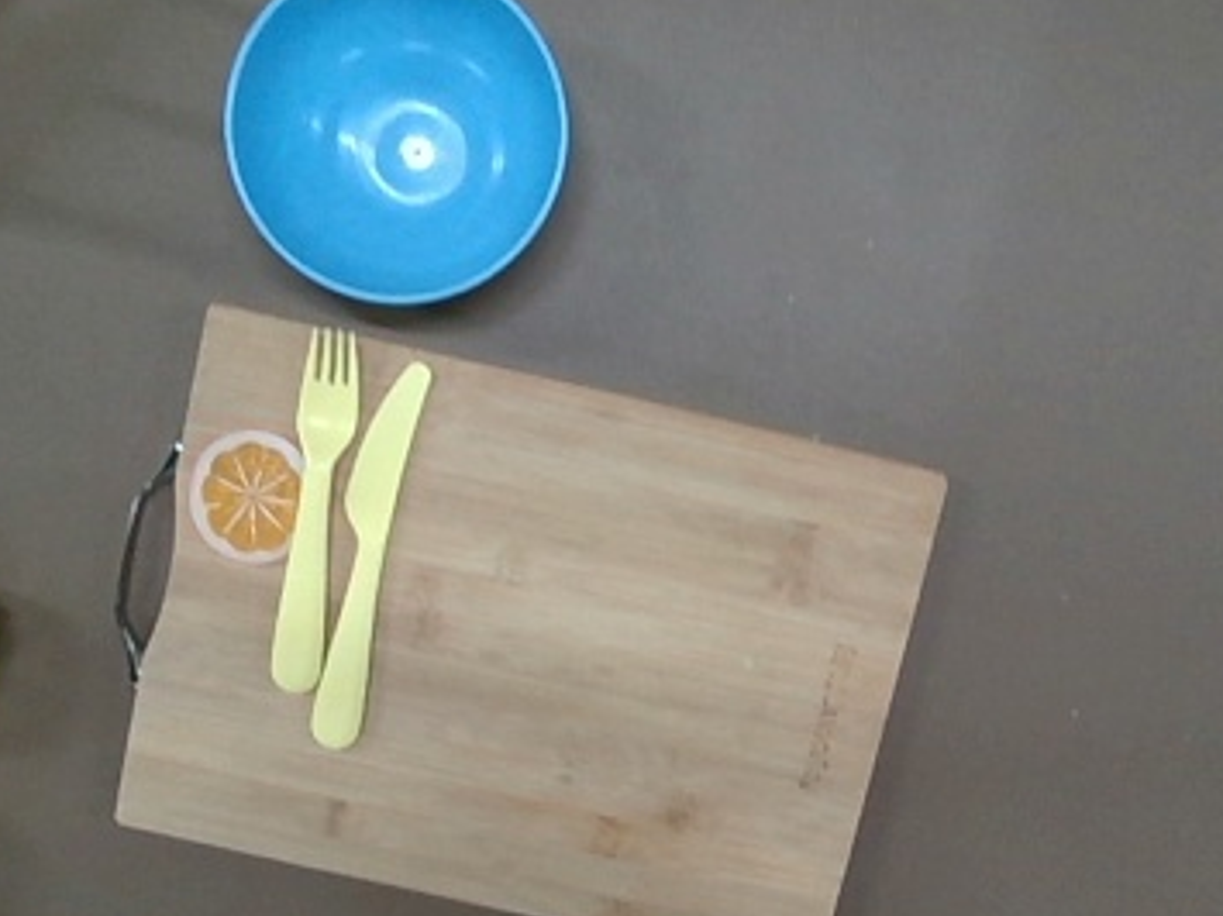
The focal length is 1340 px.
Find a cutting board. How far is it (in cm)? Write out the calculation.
Location: (642, 604)
Edges: (170, 563), (882, 727)
Apparent span = sqrt((882 - 170)^2 + (727 - 563)^2) = 731 px
Physical span: about 32.3 cm
Depth = focal length * physical span / apparent span = 1340 * 32.3 / 731 = 59.2 cm
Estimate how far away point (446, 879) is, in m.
0.606
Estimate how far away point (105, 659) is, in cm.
60.1
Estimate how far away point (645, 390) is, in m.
0.591
